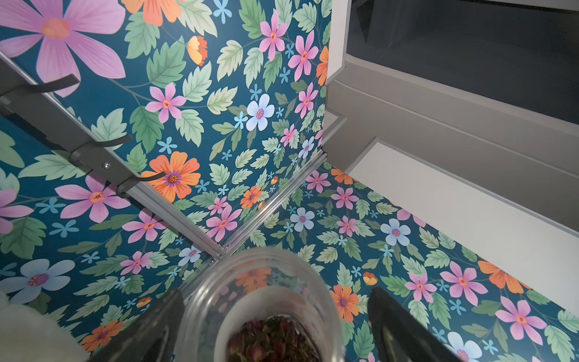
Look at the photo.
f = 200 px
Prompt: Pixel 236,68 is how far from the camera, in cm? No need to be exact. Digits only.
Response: 39

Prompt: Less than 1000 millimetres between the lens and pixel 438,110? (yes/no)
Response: no

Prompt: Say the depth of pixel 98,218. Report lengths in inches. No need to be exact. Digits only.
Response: 15

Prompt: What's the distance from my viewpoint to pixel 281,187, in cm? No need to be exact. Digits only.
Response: 78

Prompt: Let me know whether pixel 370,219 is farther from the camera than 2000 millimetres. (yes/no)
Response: no

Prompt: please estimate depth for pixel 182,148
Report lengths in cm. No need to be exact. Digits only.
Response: 40

